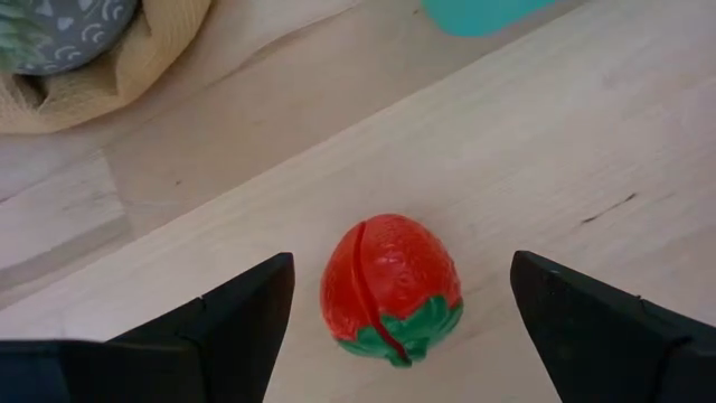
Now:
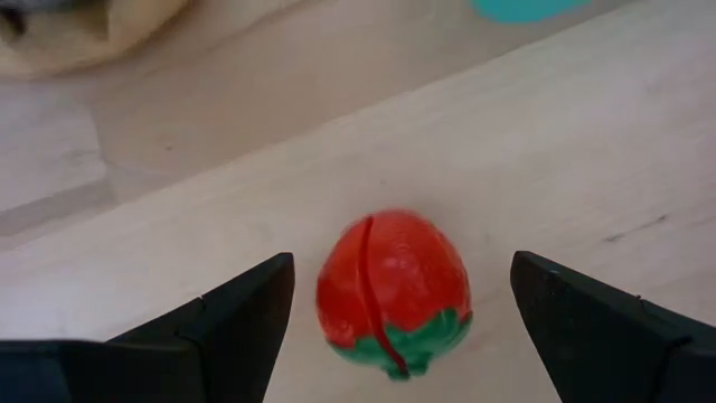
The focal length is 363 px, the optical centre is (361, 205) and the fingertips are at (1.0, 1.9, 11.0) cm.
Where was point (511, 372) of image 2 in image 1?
[509, 355]
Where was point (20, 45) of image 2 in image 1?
[43, 108]
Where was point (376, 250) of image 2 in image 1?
[369, 250]
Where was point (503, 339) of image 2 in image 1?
[498, 325]
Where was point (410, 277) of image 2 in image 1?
[399, 270]
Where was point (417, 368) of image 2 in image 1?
[416, 353]
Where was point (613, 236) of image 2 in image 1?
[587, 218]
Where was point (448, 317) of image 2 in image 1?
[437, 303]
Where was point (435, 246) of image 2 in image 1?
[421, 242]
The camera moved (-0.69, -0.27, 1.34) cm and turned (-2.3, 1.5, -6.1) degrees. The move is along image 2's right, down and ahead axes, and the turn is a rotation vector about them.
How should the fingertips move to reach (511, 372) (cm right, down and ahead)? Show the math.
Same point in image 1: (509, 355)
Lens distortion: small
Without the rotation = (509, 355) rotated by (2.3, -1.5, 6.1) degrees = (480, 351)
Disparity in x = 480 - 511 = -31 px
Pixels from centre = 480 - 361 = 119 px
Depth = (focal length × move right - pixels from centre × move ahead) / disparity = (363 × (-0.69) - 119 × 1.34) / (-31) = (-250.47 - 159.46) / (-31) = -409.93 / (-31) = 13.2 cm
Right of the camera = (x - centre x) × depth / focal length = (511 - 361) × 13.2 / 363 = 5.5 cm
Down from the camera = (y - centre y) × depth / focal length = (372 - 205) × 13.2 / 363 = 6.1 cm
Offset = (right, down, depth) - fingertips = (5.5, 6.1, 13.2) - (1.0, 1.9, 11.0) = (4.5, 4.2, 2.2) cm
Would closing now pinch that exact spot? no
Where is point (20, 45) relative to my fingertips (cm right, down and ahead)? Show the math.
Same point in image 1: (43, 108)
Lens distortion: small, but the parallax is too slight for a reliable depth
Depth ≈ 12.8 cm
Right of the camera = (x - centre x) × depth / focal length = (20 - 361) × 12.8 / 363 = -12.0 cm
Down from the camera = (y - centre y) × depth / focal length = (45 - 205) × 12.8 / 363 = -5.6 cm
Offset = (right, down, depth) - fingertips = (-12.0, -5.6, 12.8) - (1.0, 1.9, 11.0) = (-13.0, -7.5, 1.8) cm
Would closing now pinch that exact spot? no
